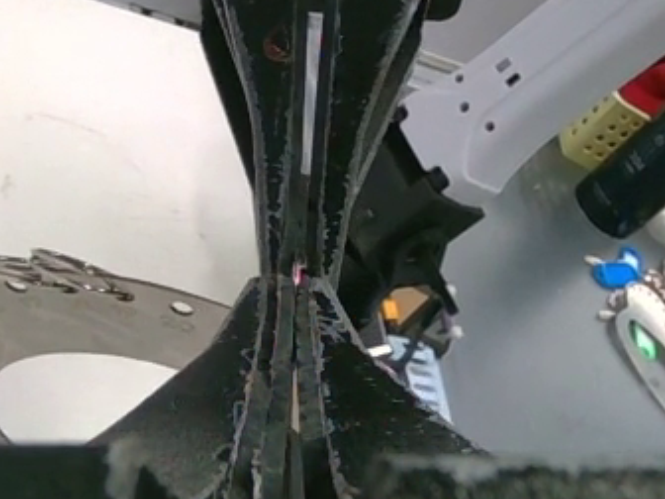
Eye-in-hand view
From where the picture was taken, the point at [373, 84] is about 14.9 centimeters away.
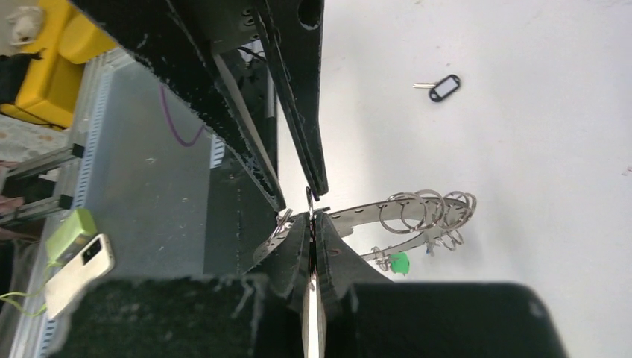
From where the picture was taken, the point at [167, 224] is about 56.0 centimeters away.
